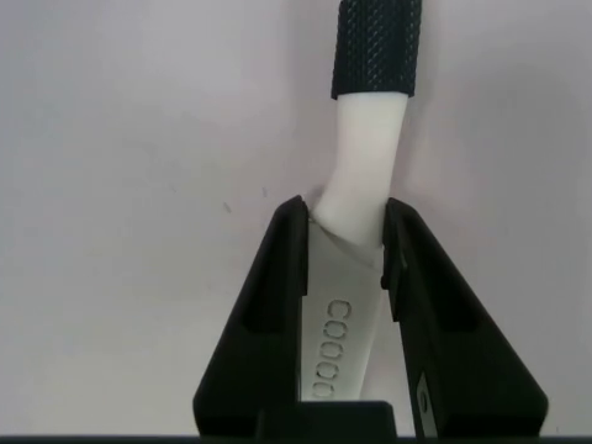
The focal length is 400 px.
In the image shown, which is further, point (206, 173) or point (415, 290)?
point (206, 173)

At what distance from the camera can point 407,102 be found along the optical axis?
0.387 feet

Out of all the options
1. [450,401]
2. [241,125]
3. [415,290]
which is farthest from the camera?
[241,125]

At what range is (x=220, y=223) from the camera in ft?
0.419

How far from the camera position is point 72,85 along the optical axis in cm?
11.7

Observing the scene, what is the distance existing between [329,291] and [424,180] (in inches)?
1.81

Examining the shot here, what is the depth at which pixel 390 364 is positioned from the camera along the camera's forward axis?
0.461 ft

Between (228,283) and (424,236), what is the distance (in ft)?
0.218

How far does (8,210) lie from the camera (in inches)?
5.09

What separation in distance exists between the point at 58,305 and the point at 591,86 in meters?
0.182

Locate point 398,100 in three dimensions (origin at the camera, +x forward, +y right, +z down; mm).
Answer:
(109, 28, -33)

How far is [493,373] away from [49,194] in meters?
0.130

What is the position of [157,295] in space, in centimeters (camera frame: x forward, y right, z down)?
(13.8, -4.7, 2.5)

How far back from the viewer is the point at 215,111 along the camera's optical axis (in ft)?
0.381

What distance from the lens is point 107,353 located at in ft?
0.485

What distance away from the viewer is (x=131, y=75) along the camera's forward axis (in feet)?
0.378

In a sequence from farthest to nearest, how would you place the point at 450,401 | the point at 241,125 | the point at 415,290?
the point at 241,125 → the point at 415,290 → the point at 450,401

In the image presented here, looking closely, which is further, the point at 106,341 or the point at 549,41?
the point at 106,341

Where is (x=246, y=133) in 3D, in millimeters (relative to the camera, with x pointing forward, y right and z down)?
(118, -14, -26)

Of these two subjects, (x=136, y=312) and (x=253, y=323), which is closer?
(x=253, y=323)

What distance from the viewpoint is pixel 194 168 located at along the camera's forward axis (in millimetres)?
122

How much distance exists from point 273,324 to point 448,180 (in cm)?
7.5

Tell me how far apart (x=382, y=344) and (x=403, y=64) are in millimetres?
92
